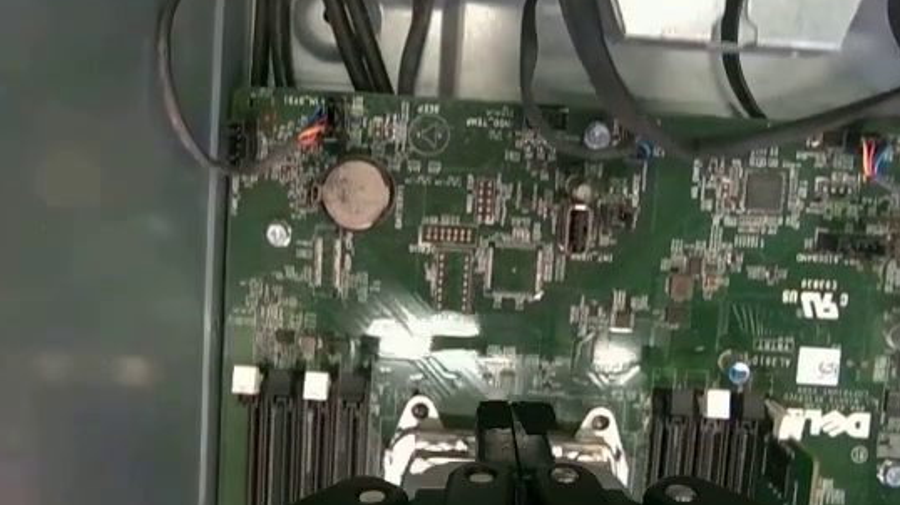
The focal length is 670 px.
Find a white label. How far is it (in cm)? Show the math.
Pixel: (818, 363)
Edges: (797, 365), (838, 367)
Span in pixels = √((838 - 797)² + (367 - 365)²) = 41 px
Physical span ≈ 1.3 cm
Distance = focal length · physical span / span in pixels = 670 · 1.3 / 41 = 21.2 cm
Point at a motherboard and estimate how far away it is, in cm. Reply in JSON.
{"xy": [773, 326], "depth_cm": 20.7}
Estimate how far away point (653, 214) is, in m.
0.206
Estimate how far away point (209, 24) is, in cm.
19.0
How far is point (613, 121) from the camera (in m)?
0.203
